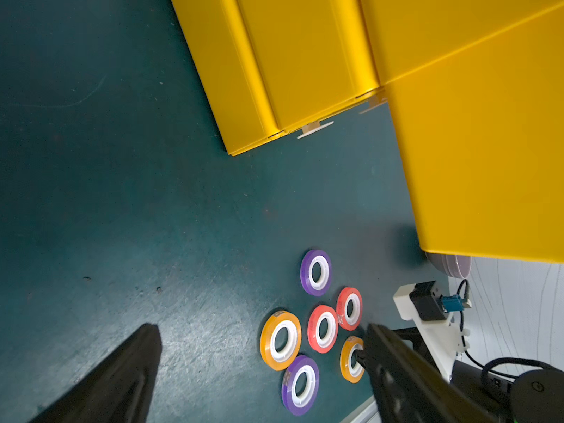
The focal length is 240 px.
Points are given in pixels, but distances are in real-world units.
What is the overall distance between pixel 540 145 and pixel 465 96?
0.03 m

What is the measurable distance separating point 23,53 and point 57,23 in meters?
0.03

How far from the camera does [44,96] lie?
13.7 centimetres

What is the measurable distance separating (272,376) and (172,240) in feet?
0.56

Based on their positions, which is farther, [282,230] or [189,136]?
[282,230]

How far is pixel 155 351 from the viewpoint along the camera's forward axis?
0.09 meters

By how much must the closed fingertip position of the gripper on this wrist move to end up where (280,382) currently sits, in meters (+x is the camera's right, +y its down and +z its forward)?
(0.004, 0.124, 0.163)

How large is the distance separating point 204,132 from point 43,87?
109 millimetres

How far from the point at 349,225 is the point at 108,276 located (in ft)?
0.98

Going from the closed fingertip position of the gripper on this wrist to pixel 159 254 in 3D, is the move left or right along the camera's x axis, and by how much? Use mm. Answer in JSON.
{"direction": "left", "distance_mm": 90}

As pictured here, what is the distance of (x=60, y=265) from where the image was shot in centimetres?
14.1

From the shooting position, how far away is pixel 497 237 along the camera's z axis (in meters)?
0.11

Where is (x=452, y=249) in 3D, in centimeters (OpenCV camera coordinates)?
(8.6, 1.8, 12.8)

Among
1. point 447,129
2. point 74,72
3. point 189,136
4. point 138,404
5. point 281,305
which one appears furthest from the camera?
point 281,305

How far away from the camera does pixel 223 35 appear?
6.50 inches

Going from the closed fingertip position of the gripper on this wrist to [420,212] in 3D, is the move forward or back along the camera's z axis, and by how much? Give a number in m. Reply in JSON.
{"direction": "forward", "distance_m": 0.034}

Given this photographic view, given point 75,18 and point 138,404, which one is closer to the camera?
point 138,404

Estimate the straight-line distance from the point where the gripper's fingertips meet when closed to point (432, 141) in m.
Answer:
0.11

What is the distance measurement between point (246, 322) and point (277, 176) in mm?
146

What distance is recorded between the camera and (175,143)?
0.632 feet

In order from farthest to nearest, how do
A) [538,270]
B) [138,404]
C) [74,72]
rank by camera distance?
[538,270] > [74,72] > [138,404]

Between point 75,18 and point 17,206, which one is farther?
point 75,18

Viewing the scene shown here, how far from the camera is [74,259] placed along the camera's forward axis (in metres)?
0.14

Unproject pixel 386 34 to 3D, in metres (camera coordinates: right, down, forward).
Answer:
(0.047, -0.075, 0.109)

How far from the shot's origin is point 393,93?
11.8cm

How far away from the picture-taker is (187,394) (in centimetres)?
19.1

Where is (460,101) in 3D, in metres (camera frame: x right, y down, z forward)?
(0.074, -0.043, 0.104)
